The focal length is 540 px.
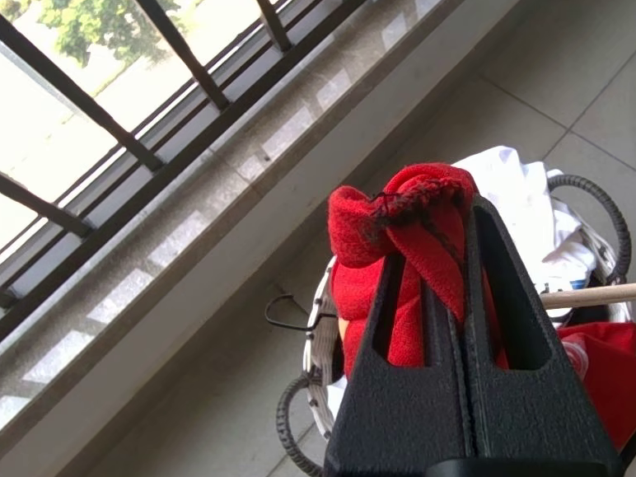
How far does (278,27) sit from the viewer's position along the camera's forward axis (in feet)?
2.52

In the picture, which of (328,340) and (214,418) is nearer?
(328,340)

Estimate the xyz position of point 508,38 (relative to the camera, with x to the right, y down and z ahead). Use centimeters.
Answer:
(41.6, -43.9, 111.1)

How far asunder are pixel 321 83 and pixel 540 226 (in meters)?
0.43

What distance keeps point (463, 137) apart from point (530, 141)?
13.3cm

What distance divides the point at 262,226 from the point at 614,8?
892mm

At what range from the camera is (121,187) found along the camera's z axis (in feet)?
2.56

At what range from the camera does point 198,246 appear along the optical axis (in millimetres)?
806

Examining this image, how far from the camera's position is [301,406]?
0.94m

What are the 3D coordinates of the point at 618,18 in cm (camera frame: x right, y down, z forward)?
(64.6, -47.7, 105.8)

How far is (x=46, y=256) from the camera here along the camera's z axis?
76.9 cm

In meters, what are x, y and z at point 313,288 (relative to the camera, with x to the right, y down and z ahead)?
(-0.005, 0.095, 1.030)

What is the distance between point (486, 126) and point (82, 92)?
28.66 inches

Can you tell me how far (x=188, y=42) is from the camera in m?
0.73

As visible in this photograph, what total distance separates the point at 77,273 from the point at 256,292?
1.036 ft

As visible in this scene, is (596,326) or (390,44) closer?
(596,326)

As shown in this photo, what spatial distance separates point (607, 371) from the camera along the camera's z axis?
0.51m

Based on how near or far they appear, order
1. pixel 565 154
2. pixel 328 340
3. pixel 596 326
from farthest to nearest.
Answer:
pixel 565 154, pixel 328 340, pixel 596 326

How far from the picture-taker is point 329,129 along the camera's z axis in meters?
0.85

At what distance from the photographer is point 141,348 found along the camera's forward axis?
0.88 meters

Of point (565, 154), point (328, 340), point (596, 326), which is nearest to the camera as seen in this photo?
point (596, 326)

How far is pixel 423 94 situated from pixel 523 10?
0.33 m

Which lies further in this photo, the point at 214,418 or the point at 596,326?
the point at 214,418
